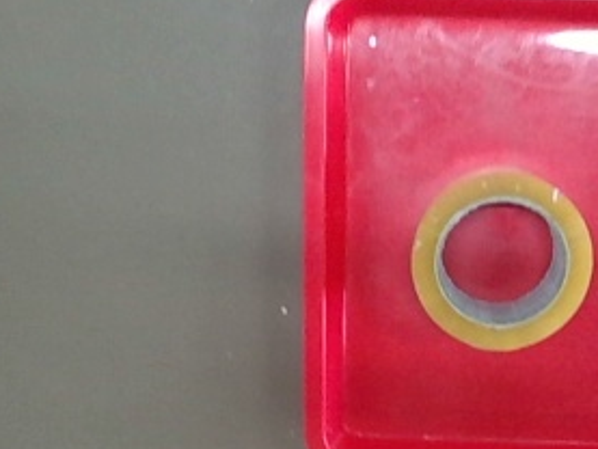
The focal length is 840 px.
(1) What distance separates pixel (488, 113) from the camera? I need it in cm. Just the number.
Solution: 54
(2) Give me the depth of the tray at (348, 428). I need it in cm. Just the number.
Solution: 58
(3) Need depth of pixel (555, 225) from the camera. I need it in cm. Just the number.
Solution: 51
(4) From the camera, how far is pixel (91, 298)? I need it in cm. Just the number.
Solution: 61
